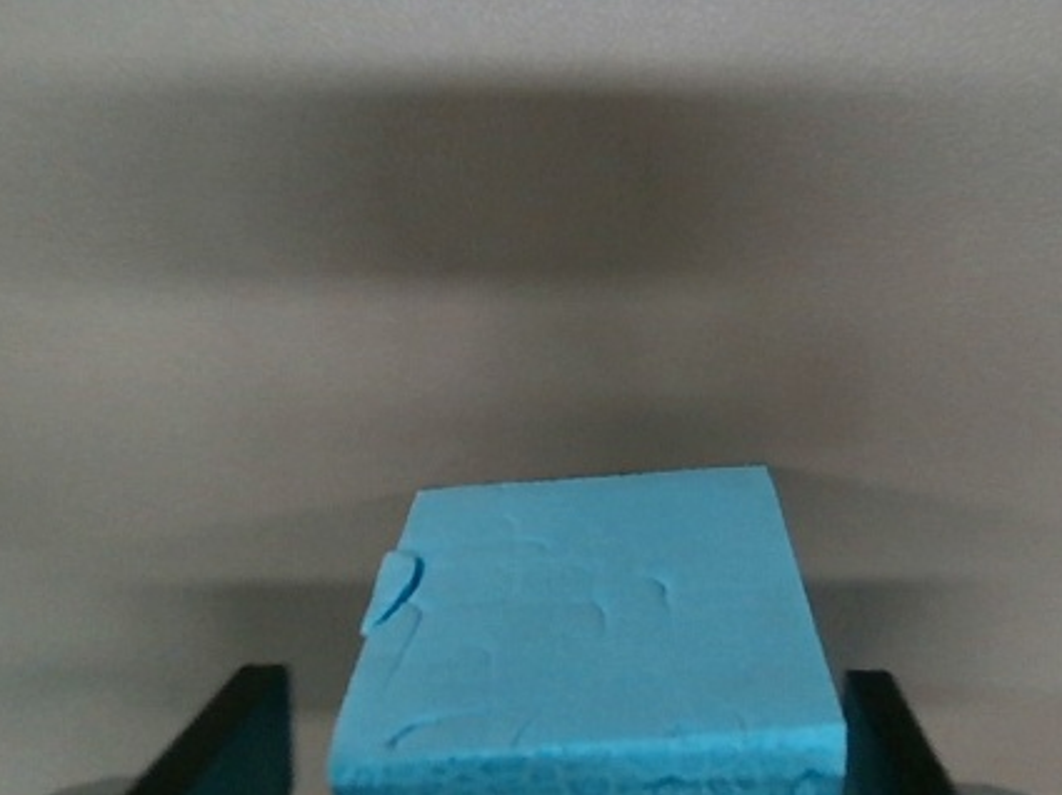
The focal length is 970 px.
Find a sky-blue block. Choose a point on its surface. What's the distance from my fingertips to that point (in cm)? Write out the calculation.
Where the fingertips would meet: pixel (569, 694), depth ≈ 16.4 cm
Sky-blue block: pixel (590, 723), depth ≈ 10.6 cm
Forward = object depth - fingertip depth = 10.6 - 16.4 = -5.8 cm
Right of the fingertips ≈ 0.6 cm
Down from the fingertips ≈ -1.9 cm
Straight-line distance = √(forward² + right² + down²) = √((-5.8)² + 0.6² + (-1.9)²) = 6.1 cm
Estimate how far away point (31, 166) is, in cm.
14.0
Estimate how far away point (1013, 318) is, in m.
0.15
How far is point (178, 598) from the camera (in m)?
0.17
